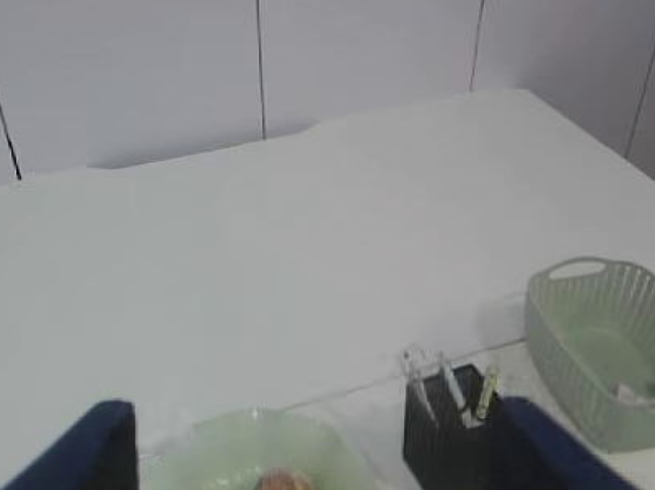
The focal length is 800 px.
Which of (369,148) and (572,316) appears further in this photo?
(369,148)

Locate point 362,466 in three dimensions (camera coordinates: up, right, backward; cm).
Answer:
(-20.6, 3.2, -74.9)

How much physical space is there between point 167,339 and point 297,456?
0.255 m

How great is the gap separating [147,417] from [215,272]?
0.254 meters

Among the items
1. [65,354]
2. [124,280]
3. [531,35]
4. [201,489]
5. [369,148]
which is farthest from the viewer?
[531,35]

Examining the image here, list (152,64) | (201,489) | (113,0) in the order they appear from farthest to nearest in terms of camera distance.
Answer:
(152,64) → (113,0) → (201,489)

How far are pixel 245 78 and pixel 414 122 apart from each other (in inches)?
12.03

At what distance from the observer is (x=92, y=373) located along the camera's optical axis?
917 mm

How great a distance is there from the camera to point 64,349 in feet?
3.111

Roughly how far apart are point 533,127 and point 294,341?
2.110ft

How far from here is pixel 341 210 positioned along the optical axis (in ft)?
3.858

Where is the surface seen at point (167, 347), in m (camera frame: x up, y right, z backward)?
(-0.123, -0.192, -0.951)

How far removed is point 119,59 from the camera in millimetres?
1182

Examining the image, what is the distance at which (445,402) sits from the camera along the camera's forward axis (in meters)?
0.761

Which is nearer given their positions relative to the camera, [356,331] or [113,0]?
[356,331]

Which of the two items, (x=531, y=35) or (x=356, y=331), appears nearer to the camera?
(x=356, y=331)

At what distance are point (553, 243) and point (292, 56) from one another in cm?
50.6

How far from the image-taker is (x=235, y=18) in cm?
121.3

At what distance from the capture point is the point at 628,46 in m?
1.518

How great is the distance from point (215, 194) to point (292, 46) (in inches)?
10.78

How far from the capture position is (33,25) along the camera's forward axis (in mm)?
1104

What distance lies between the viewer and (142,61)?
1.197 m

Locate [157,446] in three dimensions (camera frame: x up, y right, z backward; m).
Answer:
(-0.212, -0.178, -0.834)
